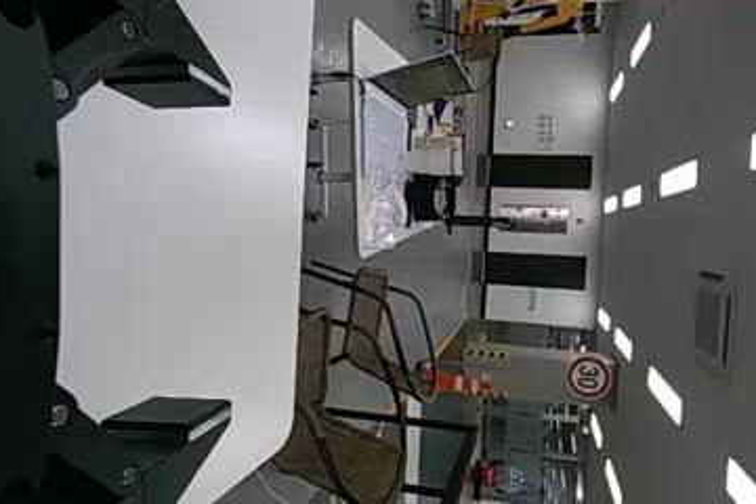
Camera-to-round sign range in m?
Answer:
4.65 m
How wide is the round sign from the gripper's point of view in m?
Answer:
0.44 m
